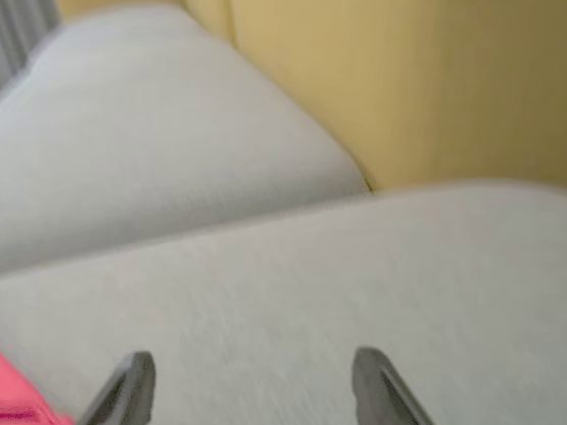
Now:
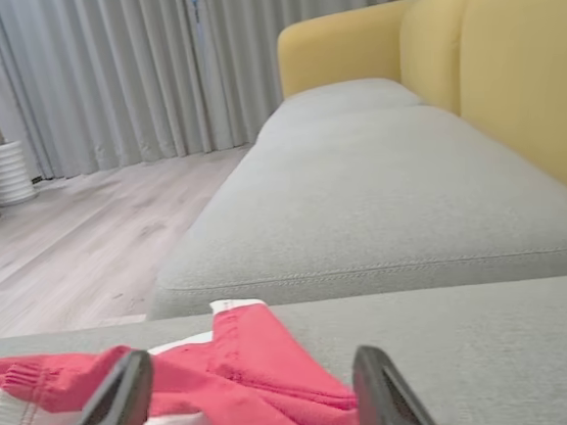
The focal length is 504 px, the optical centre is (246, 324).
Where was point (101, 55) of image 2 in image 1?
out of view
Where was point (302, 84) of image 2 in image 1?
[80, 9]
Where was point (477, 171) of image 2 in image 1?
[229, 105]
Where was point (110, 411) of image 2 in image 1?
on the gripper
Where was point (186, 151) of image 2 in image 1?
out of view
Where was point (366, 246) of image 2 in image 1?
[106, 197]
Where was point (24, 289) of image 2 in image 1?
out of view
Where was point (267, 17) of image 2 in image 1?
out of view
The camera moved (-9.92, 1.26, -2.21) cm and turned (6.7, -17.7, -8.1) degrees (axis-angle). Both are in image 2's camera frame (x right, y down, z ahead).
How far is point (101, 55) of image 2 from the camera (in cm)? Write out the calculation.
In image 1: out of view, so can't triangulate
Estimated depth ≈ 341.1 cm
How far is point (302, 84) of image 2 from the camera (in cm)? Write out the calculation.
In image 1: (80, 9)
Lens distortion: small
Without the rotation = (80, 9) rotated by (-6.7, 17.7, 8.1) degrees = (283, 88)
Shift in x = 283 - 302 = -19 px
Pixels from centre = 283 - 246 = 37 px
Depth = (focal length · move right - pixels from centre · move ahead) / shift = (504 · (-9.92) - 37 · (-2.21)) / (-19) = (-4999.68 - (-81.77)) / (-19) = -4917.91 / (-19) = 258.8 cm
